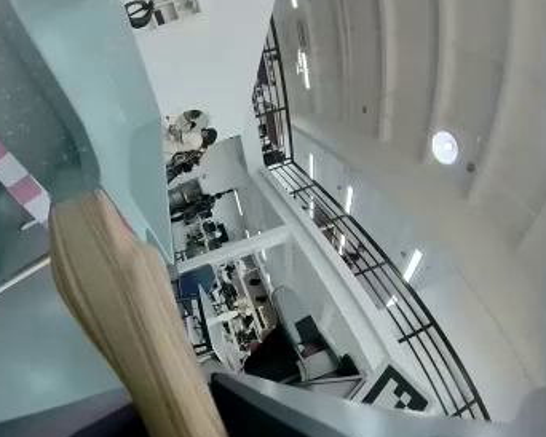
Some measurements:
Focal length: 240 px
hey which is further back, the surface at (174, 137) or the surface at (350, 104)
When the surface at (174, 137) and the surface at (350, 104) are compared by camera distance, the farther is the surface at (350, 104).
quick q: the surface at (393, 75) farther from cam than the surface at (379, 150)?
No.
Depth of the surface at (382, 348) from the viewer?
The range from the camera to the surface at (382, 348) is 3.09 m.
Quick one: depth of the surface at (364, 324)?
The depth of the surface at (364, 324) is 3.42 m.
how far away is the surface at (380, 353) from the camera in this shot
In camera coordinates, the surface at (380, 353) has a depth of 3.08 m.
